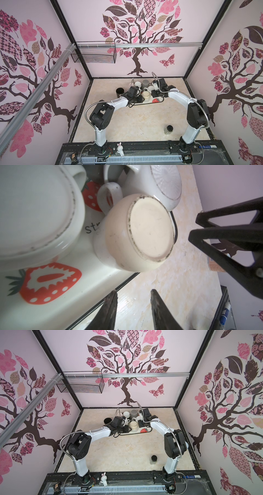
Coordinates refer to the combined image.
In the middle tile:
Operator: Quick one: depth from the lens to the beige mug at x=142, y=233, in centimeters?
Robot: I'd estimate 8.9 cm.
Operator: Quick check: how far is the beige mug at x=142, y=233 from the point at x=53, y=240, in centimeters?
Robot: Roughly 6.8 cm in a straight line.
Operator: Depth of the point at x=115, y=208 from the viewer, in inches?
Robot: Roughly 3.5 in from the viewpoint.
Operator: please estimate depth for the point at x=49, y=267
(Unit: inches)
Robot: The camera is 4.6 in from the point at x=49, y=267.
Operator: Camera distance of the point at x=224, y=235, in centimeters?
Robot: It's about 9.0 cm away.
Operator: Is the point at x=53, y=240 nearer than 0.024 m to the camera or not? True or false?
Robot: False.
